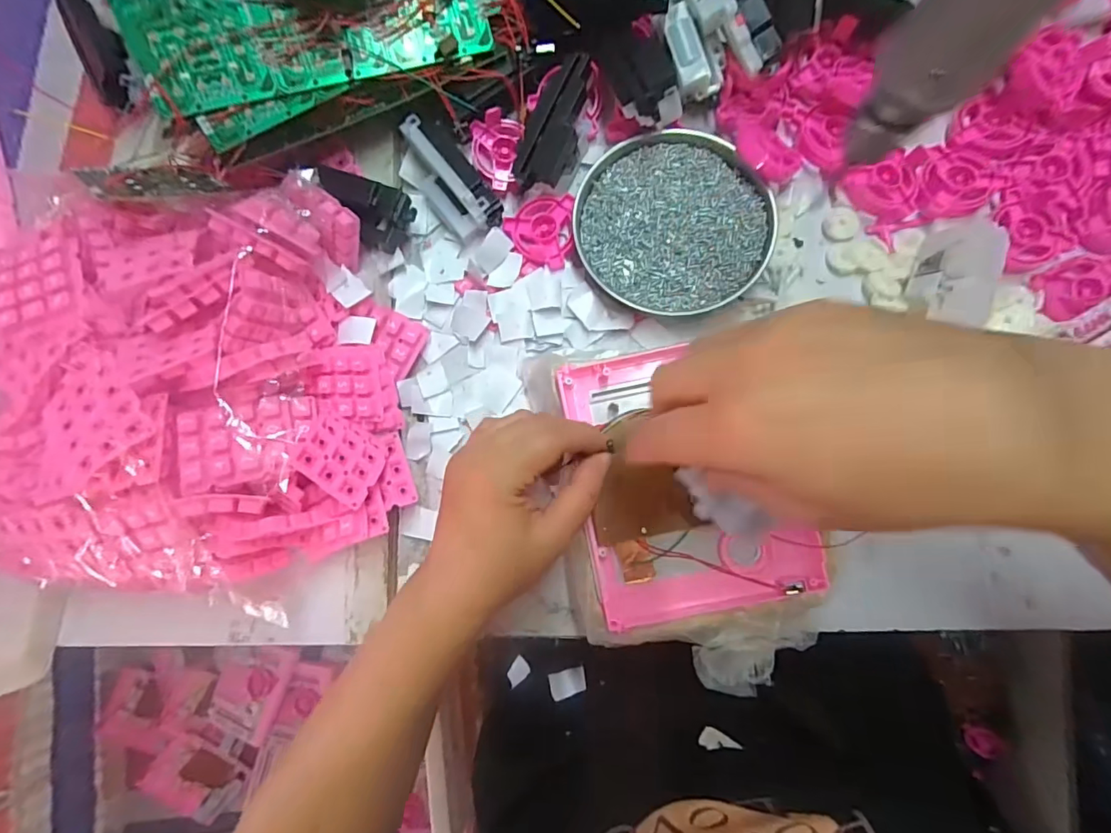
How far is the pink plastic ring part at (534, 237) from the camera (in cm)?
37.3
